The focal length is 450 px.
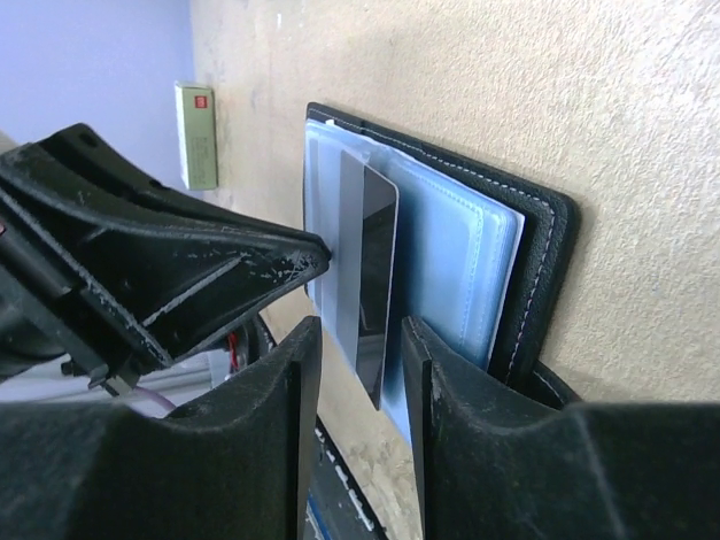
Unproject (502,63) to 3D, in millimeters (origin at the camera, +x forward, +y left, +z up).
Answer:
(109, -35, 50)

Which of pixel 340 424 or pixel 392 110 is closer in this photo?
pixel 392 110

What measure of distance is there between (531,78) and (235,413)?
0.094 metres

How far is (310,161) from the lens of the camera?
0.207m

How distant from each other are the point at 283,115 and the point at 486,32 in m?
0.183

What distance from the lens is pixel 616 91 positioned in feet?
0.275

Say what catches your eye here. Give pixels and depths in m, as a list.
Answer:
- protruding card (377, 261): 0.152 m

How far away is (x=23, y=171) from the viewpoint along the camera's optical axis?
6.15 inches

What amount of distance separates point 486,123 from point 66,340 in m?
0.170

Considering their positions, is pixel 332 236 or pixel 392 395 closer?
pixel 392 395

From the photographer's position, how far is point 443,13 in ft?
0.419

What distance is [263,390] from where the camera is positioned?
0.085m

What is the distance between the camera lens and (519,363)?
10.7 centimetres

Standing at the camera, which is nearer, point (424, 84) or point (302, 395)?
point (302, 395)

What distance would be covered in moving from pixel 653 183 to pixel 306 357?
0.080 metres

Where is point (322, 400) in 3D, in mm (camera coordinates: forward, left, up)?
(271, 23, -79)

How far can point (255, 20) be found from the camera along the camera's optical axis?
30.8 centimetres

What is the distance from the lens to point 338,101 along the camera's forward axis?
0.200 m
